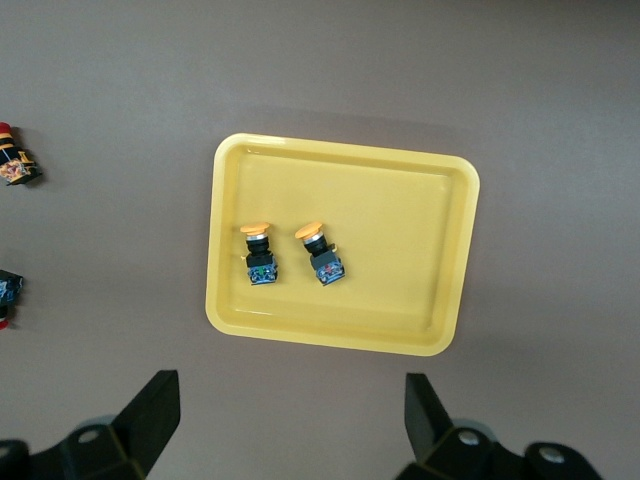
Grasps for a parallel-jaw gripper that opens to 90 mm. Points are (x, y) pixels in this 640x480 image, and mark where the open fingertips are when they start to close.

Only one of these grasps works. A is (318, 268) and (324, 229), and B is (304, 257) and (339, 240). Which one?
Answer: B

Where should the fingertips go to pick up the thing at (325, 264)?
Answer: [[302, 259], [342, 241]]

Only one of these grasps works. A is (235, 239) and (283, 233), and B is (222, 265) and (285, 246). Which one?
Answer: A

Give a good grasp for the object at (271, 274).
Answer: [[241, 254], [282, 249]]

